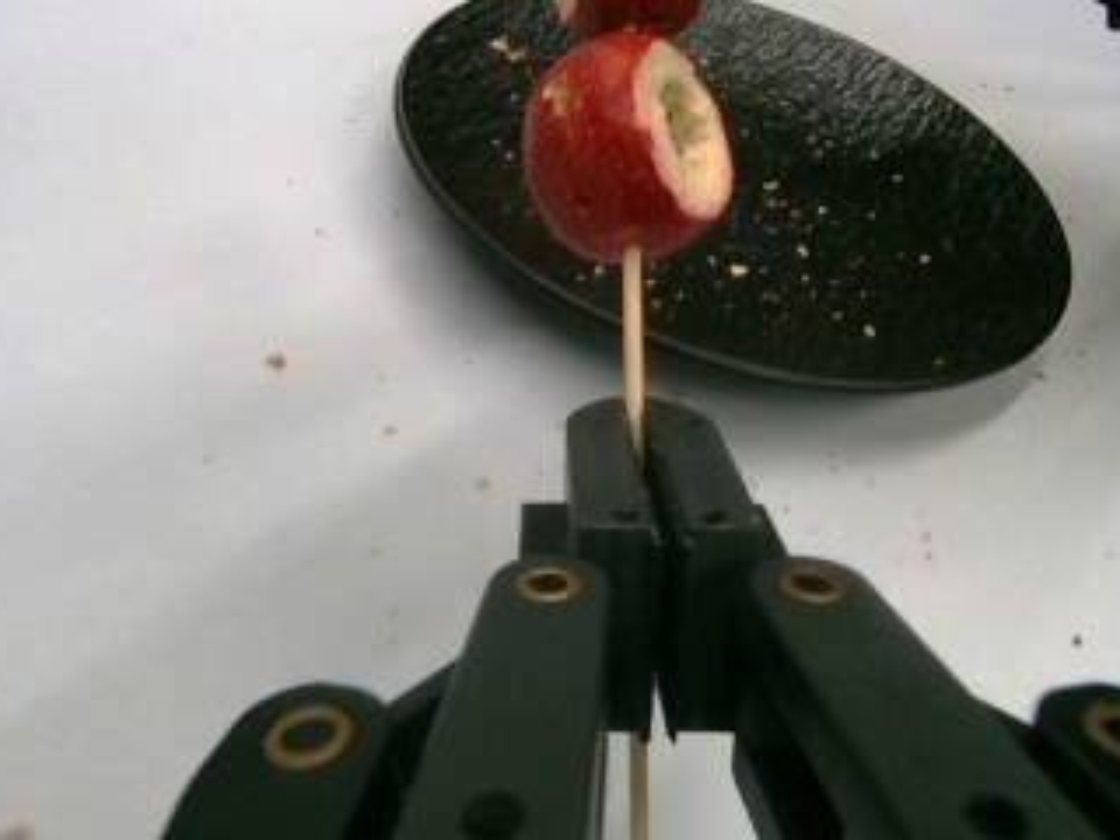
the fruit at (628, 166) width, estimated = 2.3 centimeters.
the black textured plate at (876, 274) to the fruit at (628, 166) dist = 16.3 centimeters.
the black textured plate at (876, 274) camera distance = 22.0 centimeters.
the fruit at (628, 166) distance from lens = 8.4 centimeters.
